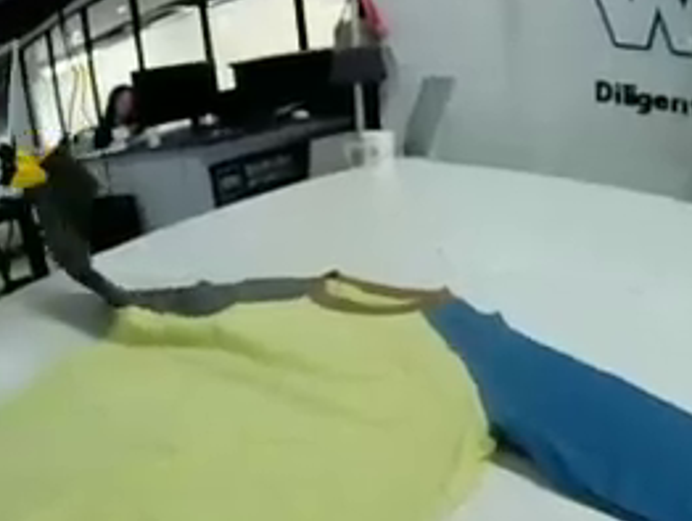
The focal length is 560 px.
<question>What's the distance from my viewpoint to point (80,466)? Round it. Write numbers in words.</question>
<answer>thirty centimetres</answer>
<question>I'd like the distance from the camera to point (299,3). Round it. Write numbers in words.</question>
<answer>three hundred eighty-seven centimetres</answer>
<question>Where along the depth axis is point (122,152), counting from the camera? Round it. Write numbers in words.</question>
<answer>two hundred sixty-five centimetres</answer>
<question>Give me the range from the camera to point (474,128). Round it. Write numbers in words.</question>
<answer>two hundred seventy-three centimetres</answer>
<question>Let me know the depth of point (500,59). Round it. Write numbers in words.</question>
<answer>two hundred fifty-eight centimetres</answer>
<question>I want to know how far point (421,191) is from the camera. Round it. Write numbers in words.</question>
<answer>ninety-seven centimetres</answer>
